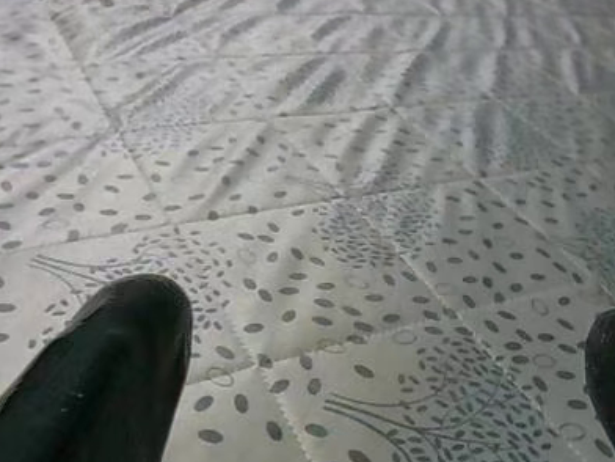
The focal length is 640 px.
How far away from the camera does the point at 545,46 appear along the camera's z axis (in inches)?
25.34

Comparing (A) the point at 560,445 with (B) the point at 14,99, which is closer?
(A) the point at 560,445

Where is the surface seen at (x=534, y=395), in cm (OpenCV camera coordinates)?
(9.7, 7.0, 26.1)

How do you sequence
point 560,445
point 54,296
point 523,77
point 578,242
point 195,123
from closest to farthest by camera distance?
point 560,445, point 54,296, point 578,242, point 195,123, point 523,77

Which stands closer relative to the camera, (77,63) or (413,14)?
(77,63)

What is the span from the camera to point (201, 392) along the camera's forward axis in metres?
0.244

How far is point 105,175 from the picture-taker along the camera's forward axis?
35.9 centimetres

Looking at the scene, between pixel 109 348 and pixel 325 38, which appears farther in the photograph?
pixel 325 38

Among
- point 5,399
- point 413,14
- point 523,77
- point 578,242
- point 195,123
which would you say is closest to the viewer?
point 5,399

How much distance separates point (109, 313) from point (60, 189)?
0.279 m

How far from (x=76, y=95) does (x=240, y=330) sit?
0.237 m

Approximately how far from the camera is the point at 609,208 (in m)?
0.400

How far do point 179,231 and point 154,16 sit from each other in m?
0.308

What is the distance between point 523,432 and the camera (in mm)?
244

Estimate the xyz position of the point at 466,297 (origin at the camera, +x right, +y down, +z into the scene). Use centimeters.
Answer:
(7.8, 3.3, 30.7)

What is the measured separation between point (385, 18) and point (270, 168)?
1.084 feet

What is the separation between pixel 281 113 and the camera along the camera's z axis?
1.457 ft

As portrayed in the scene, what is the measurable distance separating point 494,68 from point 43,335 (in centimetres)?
45.7

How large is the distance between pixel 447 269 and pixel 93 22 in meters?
0.371

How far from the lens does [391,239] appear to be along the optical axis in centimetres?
33.9

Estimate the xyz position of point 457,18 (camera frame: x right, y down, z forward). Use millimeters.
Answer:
(159, -224, 681)

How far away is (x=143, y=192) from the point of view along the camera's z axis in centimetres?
34.8

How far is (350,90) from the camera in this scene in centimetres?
49.1
